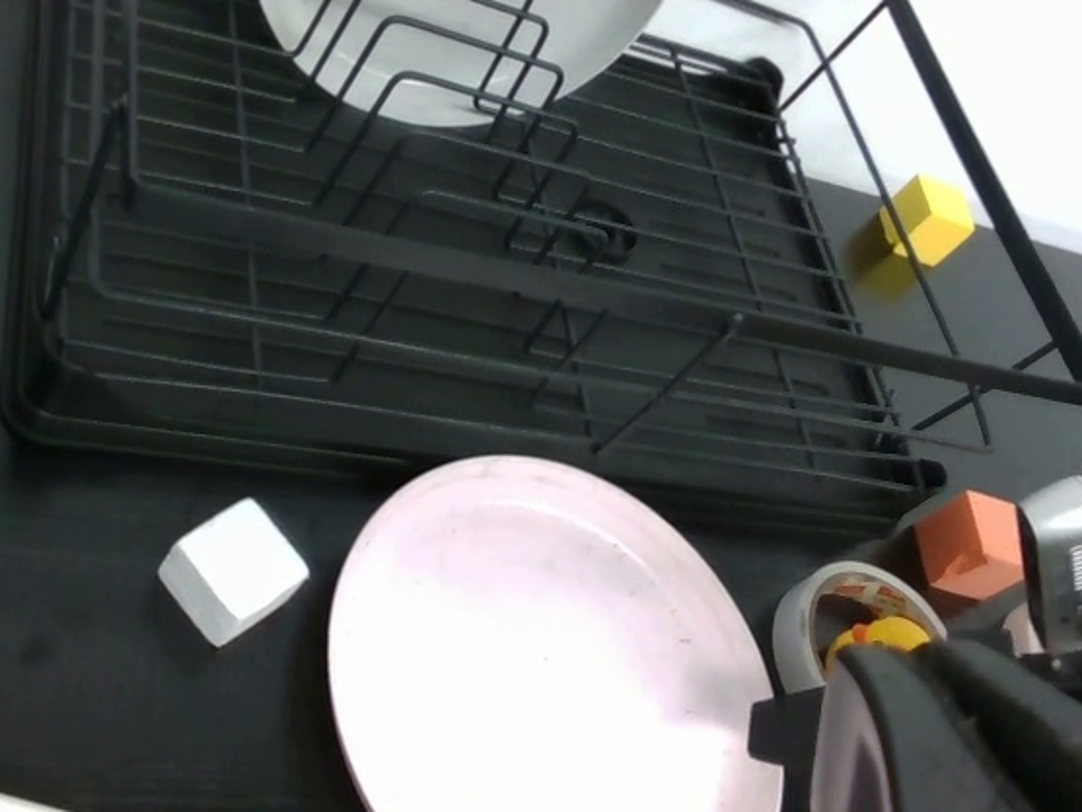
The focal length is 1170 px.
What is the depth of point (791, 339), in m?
0.424
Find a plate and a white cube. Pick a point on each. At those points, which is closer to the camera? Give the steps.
Plate: at (549, 674), depth ≈ 45.9 cm
White cube: at (228, 571), depth ≈ 39.8 cm
Comparison: 39.8 < 45.9
Answer: white cube
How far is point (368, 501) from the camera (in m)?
0.473
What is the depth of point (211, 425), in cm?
44.2
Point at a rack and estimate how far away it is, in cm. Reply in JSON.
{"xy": [267, 271], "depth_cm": 51.0}
